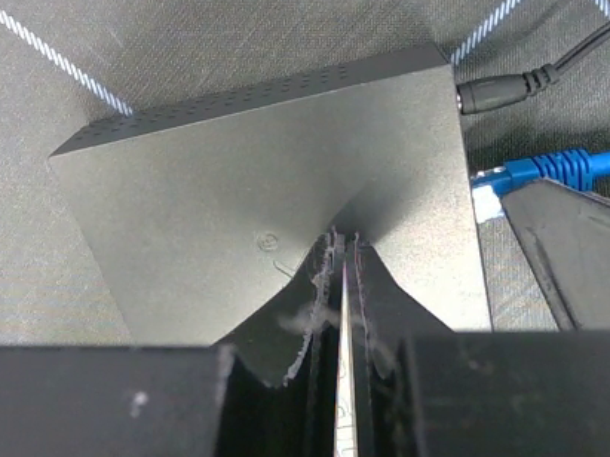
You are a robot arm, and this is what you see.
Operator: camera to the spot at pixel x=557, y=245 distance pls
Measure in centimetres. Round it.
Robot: 14 centimetres
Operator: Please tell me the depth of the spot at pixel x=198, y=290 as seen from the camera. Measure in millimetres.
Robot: 163 millimetres
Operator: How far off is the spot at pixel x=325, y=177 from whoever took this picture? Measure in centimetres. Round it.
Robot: 14 centimetres
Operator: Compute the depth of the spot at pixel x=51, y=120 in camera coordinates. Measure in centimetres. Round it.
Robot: 17 centimetres
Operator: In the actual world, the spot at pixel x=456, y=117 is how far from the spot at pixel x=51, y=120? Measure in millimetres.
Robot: 111 millimetres
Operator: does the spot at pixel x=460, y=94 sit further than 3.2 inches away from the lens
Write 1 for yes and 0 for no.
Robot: 1
